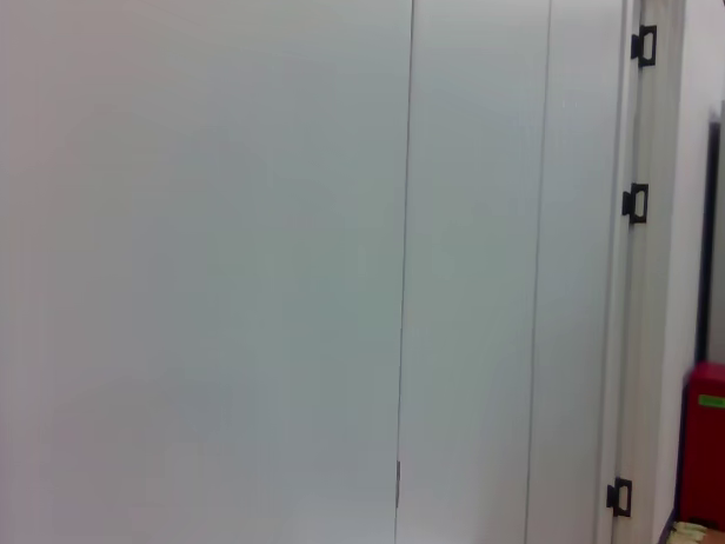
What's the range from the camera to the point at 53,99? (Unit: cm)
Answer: That's 32.2 centimeters.
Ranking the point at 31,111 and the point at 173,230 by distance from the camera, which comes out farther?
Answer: The point at 173,230 is farther.
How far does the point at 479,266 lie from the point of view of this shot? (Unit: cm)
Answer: Around 78.1 centimeters.
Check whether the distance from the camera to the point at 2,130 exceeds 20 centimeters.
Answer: yes
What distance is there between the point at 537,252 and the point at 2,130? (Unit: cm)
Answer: It comes to 75.9 centimeters.
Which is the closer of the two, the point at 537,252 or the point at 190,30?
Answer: That would be the point at 190,30.
